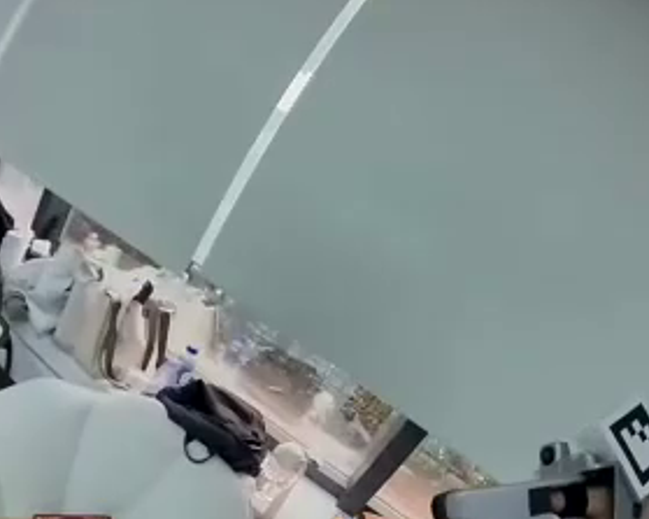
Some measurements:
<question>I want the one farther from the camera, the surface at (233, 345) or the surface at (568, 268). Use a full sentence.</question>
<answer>Seen from the camera, of the surface at (233, 345) and the surface at (568, 268) the further one is the surface at (233, 345).</answer>
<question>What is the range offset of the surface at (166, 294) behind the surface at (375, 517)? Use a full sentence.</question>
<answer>Subtracting the depth of the surface at (375, 517) from that of the surface at (166, 294) gives 29.1 centimetres.</answer>
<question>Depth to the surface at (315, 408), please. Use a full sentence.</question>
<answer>The camera depth at the surface at (315, 408) is 140.4 centimetres.</answer>
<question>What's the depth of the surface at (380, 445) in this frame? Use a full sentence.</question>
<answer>In this image, the depth of the surface at (380, 445) is roughly 98.0 centimetres.</answer>
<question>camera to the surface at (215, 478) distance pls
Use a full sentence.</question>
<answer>The surface at (215, 478) appears at a camera distance of 61.0 centimetres.</answer>
